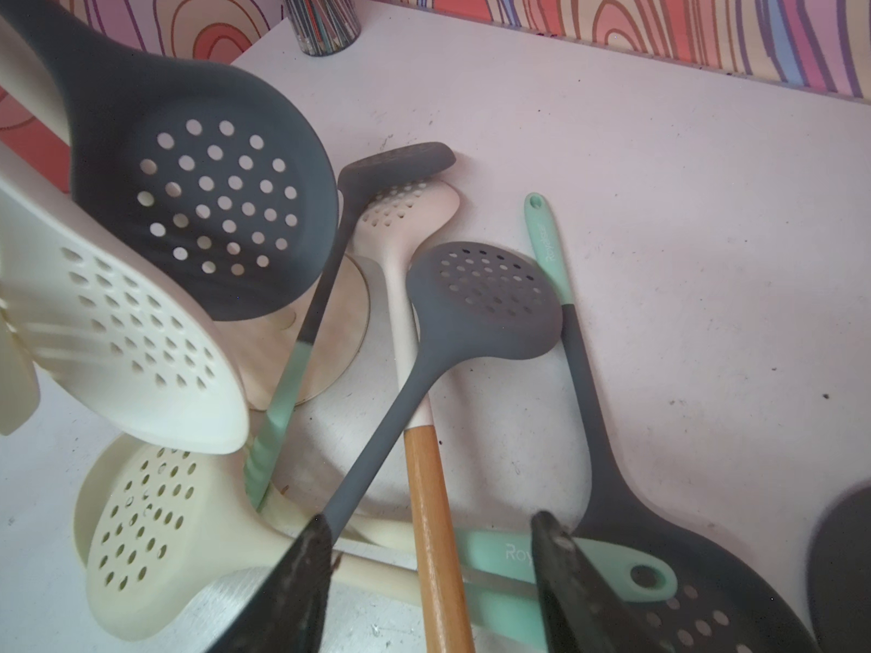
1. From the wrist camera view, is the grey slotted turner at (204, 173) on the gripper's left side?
yes
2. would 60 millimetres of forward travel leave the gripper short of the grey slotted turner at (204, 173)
yes
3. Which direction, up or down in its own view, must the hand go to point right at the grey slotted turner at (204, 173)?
up
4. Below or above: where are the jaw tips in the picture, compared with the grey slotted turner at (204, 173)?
below
